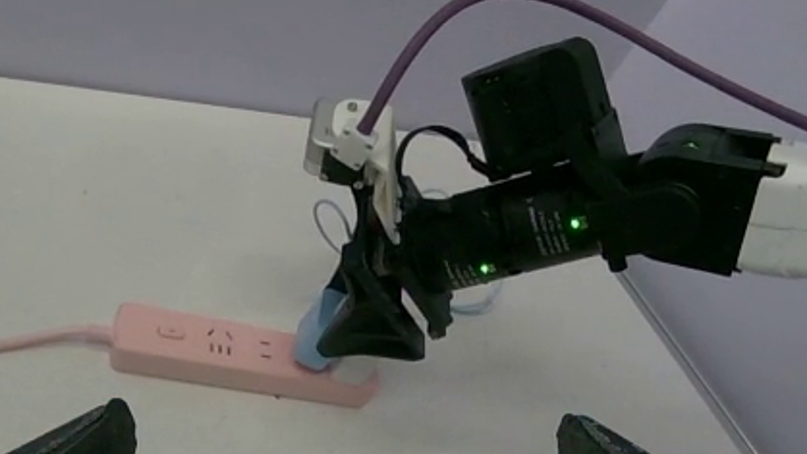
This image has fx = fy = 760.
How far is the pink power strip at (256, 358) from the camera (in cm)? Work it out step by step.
Real size ≈ 19.7 cm
Edge pixels: (114, 335), (376, 379)
Apparent size = sqrt((376 - 114)^2 + (379 - 335)^2) = 266 px
Distance from the camera = focal length * real size / apparent size = 760 * 19.7 / 266 = 56.3 cm
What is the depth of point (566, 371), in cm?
76.0
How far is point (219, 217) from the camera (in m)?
0.683
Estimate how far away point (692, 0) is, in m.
0.904
